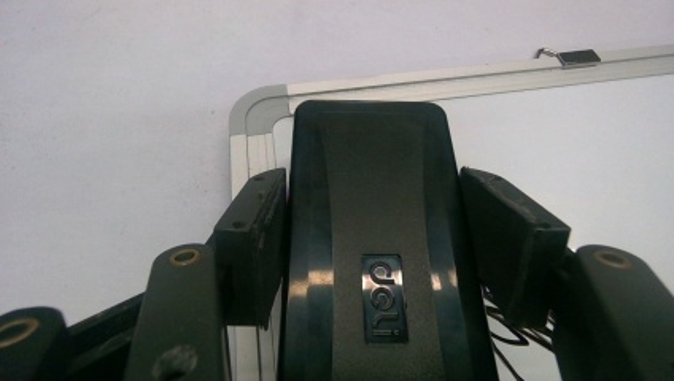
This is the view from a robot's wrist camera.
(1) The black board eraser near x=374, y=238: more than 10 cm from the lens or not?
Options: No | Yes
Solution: No
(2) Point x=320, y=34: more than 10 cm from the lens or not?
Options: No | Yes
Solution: Yes
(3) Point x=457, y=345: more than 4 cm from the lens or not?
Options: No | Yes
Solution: Yes
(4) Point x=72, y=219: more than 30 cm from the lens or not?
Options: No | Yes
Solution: No
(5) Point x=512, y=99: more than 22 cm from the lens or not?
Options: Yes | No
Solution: No
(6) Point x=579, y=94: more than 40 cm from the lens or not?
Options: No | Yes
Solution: No
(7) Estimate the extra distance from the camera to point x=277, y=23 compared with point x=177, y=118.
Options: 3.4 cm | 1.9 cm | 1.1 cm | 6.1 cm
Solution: 3.4 cm
